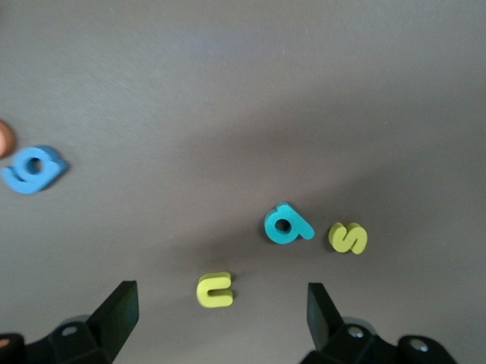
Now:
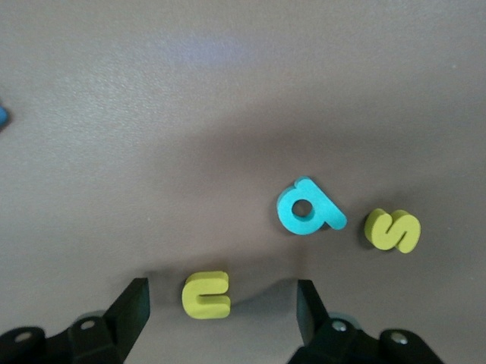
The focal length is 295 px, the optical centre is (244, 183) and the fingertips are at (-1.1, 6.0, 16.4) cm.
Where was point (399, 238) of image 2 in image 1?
[352, 243]
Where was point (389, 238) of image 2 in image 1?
[345, 244]
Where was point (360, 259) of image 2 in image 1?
[324, 260]
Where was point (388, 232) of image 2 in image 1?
[344, 239]
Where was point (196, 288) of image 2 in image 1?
[207, 285]
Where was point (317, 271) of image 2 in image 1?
[294, 269]
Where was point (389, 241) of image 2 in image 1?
[345, 246]
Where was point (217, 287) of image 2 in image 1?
[222, 283]
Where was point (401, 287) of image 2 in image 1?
[355, 278]
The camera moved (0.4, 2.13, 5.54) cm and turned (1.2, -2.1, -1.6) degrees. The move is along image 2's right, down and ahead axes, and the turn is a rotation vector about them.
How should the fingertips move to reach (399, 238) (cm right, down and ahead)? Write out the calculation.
Match in image 1: (352, 243)
Lens distortion: small
Corrected for the turn = (352, 243) rotated by (-1.2, 2.1, 1.6) degrees = (363, 254)
Parallax in x = 363 - 399 = -36 px
Pixels from centre = 363 - 244 = 119 px
Depth = (focal length × move right - pixels from centre × move ahead) / parallax = (295 × 0.4 - 119 × 5.54) / (-36) = (118 - 659.26) / (-36) = -541.26 / (-36) = 15.0 cm
Right of the camera = (x - centre x) × depth / focal length = (399 - 244) × 15.0 / 295 = 7.9 cm
Down from the camera = (y - centre y) × depth / focal length = (238 - 183) × 15.0 / 295 = 2.8 cm
From the fingertips = (right, down, depth) - fingertips = (7.9, 2.8, 15.0) - (-1.1, 6.0, 16.4) = (9.0, -3.2, -1.4) cm
Between the fingers? no
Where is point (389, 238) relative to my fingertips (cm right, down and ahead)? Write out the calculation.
Match in image 1: (345, 244)
Lens distortion: small
Corrected for the turn = (345, 244) rotated by (-1.2, 2.1, 1.6) degrees = (356, 254)
Parallax in x = 356 - 389 = -33 px
Pixels from centre = 356 - 244 = 112 px
Depth = (focal length × move right - pixels from centre × move ahead) / parallax = (295 × 0.4 - 112 × 5.54) / (-33) = (118 - 620.48) / (-33) = -502.48 / (-33) = 15.2 cm
Right of the camera = (x - centre x) × depth / focal length = (389 - 244) × 15.2 / 295 = 7.5 cm
Down from the camera = (y - centre y) × depth / focal length = (238 - 183) × 15.2 / 295 = 2.8 cm
From the fingertips = (right, down, depth) - fingertips = (7.5, 2.8, 15.2) - (-1.1, 6.0, 16.4) = (8.6, -3.2, -1.2) cm
Between the fingers? no
